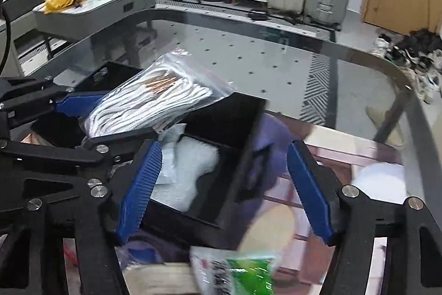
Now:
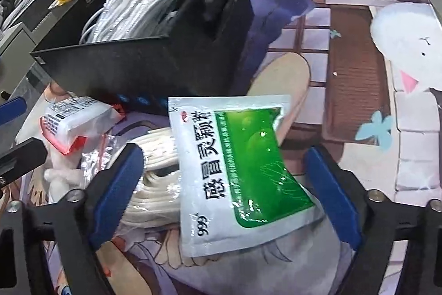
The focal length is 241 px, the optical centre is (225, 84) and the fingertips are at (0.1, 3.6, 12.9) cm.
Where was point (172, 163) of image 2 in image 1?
[187, 292]
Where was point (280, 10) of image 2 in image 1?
[280, 156]
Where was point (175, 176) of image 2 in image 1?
out of view
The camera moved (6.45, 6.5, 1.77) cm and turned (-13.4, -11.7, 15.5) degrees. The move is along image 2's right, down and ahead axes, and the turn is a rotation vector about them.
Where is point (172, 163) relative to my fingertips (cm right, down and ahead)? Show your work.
In image 1: (187, 292)
Lens distortion: too large to triangulate
Depth by eye ≈ 12.2 cm
Right of the camera ≈ -2.8 cm
Down from the camera ≈ 4.2 cm
Offset = (right, down, depth) − fingertips = (-2.8, 4.2, 12.2) − (0.1, 3.6, 12.9) = (-2.9, 0.6, -0.7) cm
Between the fingers? maybe
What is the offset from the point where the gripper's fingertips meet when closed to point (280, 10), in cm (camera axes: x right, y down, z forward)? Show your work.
In image 1: (280, 156)
Lens distortion: too large to triangulate
Depth by eye ≈ 21.7 cm
Right of the camera ≈ 5.3 cm
Down from the camera ≈ -7.1 cm
Offset = (right, down, depth) − fingertips = (5.3, -7.1, 21.7) − (0.1, 3.6, 12.9) = (5.2, -10.7, 8.8) cm
Between the fingers? no
